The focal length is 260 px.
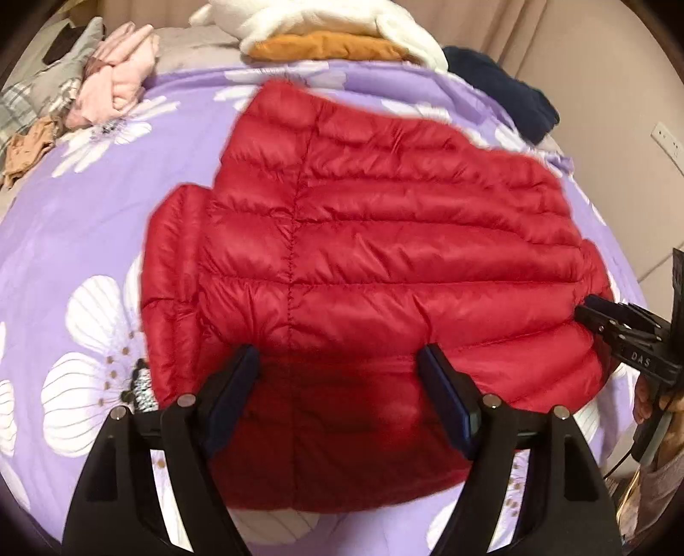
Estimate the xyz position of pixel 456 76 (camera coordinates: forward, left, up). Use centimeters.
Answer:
(42.6, -26.4, 46.5)

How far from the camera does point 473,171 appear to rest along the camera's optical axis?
0.473 feet

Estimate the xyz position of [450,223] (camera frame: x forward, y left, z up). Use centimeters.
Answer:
(13.1, -5.9, 3.0)

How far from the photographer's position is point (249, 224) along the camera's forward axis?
4.58 inches

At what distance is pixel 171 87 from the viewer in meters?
0.320

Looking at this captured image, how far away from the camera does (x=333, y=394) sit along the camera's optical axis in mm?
99

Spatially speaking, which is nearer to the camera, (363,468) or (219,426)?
(219,426)

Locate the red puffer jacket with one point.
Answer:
(385, 257)

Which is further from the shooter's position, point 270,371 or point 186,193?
point 186,193

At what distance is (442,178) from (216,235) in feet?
0.425

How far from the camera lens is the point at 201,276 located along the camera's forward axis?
111mm

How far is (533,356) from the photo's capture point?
0.370ft

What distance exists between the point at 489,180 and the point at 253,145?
15.2cm

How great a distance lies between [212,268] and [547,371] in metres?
0.190

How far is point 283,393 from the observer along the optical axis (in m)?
0.098

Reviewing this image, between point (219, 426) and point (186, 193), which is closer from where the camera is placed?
point (219, 426)

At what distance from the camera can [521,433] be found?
0.055 metres

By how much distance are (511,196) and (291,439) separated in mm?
195

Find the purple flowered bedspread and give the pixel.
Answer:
[86,205]
